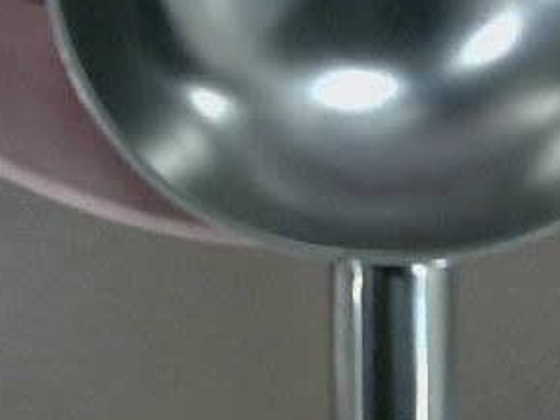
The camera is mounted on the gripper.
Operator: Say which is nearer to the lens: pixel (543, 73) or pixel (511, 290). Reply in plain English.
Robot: Pixel (543, 73) is nearer the lens.
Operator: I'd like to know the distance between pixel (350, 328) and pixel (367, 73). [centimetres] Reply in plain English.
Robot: The distance is about 3.9 centimeters.
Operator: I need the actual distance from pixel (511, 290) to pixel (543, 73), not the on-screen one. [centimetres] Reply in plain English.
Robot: About 16.7 centimeters apart.
